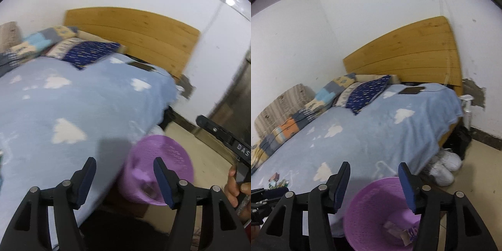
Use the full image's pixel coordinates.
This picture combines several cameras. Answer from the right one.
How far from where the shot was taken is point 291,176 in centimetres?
42.0

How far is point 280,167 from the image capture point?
53.1 cm

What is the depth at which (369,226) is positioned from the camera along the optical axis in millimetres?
250

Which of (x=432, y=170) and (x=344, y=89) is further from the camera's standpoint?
(x=344, y=89)

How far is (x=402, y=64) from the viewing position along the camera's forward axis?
2.376ft

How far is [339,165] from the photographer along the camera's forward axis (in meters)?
0.39

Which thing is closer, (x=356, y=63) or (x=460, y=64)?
(x=460, y=64)

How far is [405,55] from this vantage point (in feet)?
2.17

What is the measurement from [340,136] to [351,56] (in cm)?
103.0

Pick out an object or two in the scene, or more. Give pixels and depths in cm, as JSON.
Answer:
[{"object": "blue cloud-print blanket", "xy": [376, 131], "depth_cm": 46.8}, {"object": "wooden headboard", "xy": [410, 54], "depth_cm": 62.7}, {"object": "purple trash basket", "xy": [368, 208], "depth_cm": 27.0}, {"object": "dark phone", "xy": [412, 90], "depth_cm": 59.3}]

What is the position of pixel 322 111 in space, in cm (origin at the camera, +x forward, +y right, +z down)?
(102.8, -50.8, -13.7)

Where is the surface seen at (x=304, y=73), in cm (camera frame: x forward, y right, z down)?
(113.6, -85.4, -64.6)

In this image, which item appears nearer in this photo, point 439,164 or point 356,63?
point 439,164

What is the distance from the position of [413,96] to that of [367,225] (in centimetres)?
55.1

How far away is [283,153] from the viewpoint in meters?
0.69

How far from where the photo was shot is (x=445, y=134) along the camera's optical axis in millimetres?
436

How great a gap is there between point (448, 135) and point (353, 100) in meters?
0.61

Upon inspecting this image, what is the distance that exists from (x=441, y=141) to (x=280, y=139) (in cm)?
122.1
